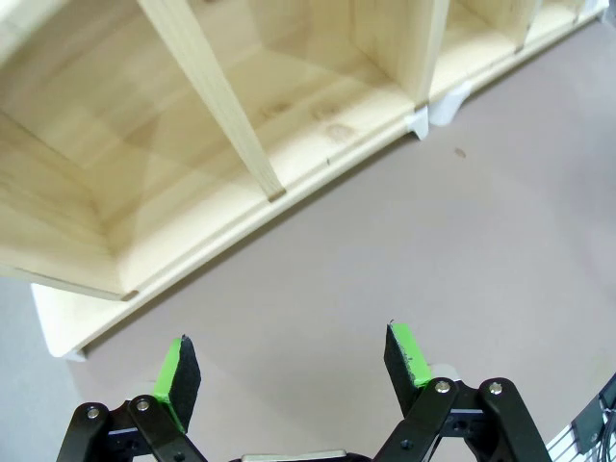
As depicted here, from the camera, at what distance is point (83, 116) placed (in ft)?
1.025

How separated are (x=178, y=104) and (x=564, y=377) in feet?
1.829

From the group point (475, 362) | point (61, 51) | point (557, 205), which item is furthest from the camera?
point (557, 205)

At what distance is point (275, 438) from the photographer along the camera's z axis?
1.096 ft

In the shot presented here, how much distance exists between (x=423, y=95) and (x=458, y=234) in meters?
0.156

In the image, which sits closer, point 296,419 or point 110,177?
point 296,419

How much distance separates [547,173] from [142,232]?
486 millimetres

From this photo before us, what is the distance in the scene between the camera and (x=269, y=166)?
11.45 inches

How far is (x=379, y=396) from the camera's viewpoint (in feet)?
1.091

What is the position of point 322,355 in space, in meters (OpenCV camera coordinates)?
(0.016, 0.126, 0.352)

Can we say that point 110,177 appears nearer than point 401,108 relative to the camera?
No

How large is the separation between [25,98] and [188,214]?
21.6cm

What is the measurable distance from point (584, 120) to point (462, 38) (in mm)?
229

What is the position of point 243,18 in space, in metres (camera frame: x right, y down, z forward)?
(-0.071, -0.242, 0.332)

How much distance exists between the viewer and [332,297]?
36.7 centimetres

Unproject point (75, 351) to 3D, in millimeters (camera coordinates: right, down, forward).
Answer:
(-288, 144, 350)

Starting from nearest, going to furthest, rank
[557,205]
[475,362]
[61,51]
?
1. [61,51]
2. [475,362]
3. [557,205]

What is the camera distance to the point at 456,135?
1.296ft

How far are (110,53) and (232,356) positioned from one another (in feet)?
1.128

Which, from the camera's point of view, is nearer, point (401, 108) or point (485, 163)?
point (401, 108)

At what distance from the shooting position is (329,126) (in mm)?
342

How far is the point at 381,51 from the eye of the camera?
32.9 cm

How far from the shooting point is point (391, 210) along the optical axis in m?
0.382
